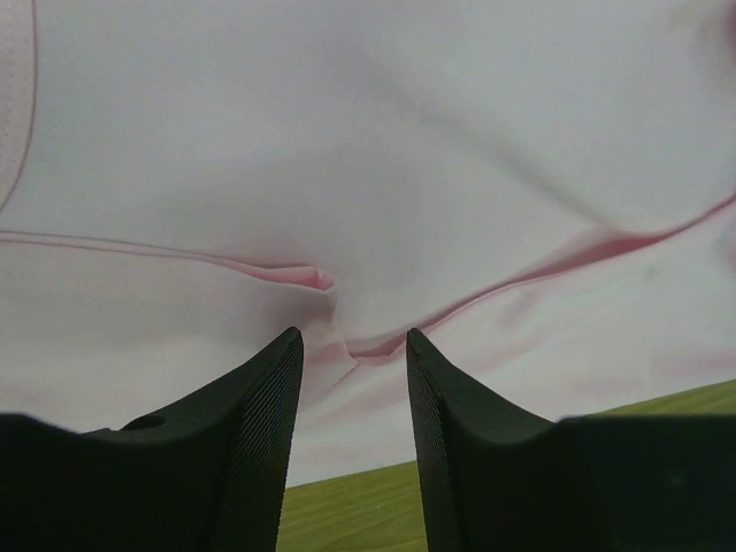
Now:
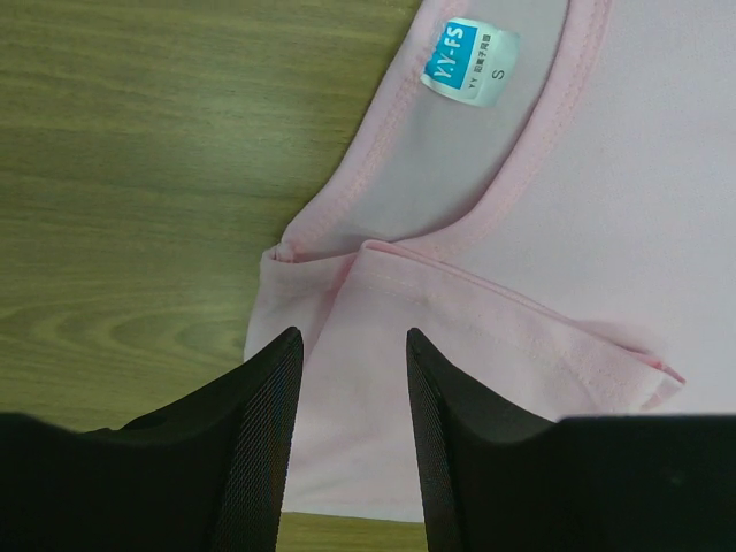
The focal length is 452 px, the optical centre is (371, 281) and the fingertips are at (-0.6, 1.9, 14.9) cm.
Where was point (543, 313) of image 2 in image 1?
[164, 255]
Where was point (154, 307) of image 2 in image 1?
out of view
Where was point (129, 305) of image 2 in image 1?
out of view
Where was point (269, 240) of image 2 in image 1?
out of view
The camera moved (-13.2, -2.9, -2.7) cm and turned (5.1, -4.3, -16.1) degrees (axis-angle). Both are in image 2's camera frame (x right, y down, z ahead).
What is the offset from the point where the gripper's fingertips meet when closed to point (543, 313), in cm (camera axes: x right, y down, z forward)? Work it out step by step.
In image 1: (164, 255)
Lens distortion: small
Without the rotation = (164, 255) rotated by (-5.1, 4.3, 16.1) degrees = (214, 245)
Parallax in x = 214 - 543 = -329 px
Pixels from centre = 214 - 371 = -157 px
Depth = (focal length * move right - pixels from centre * move ahead) / parallax = (452 * (-13.2) - (-157) * (-2.7)) / (-329) = (-5966.4 - 423.9) / (-329) = -6390.3 / (-329) = 19.4 cm
Right of the camera = (x - centre x) * depth / focal length = (543 - 371) * 19.4 / 452 = 7.4 cm
Down from the camera = (y - centre y) * depth / focal length = (313 - 281) * 19.4 / 452 = 1.4 cm
Offset = (right, down, depth) - fingertips = (7.4, 1.4, 19.4) - (-0.6, 1.9, 14.9) = (8.0, -0.5, 4.5) cm
Is that point where the fingertips would close? no
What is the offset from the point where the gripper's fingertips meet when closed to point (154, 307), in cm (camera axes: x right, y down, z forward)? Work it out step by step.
In image 1: out of view, so can't triangulate
Estimated depth: about 18.3 cm
Right of the camera = (x - centre x) * depth / focal length = (154 - 371) * 18.3 / 452 = -8.8 cm
Down from the camera = (y - centre y) * depth / focal length = (307 - 281) * 18.3 / 452 = 1.1 cm
Offset = (right, down, depth) - fingertips = (-8.8, 1.1, 18.3) - (-0.6, 1.9, 14.9) = (-8.2, -0.8, 3.4) cm
Is that point where the fingertips would close? no
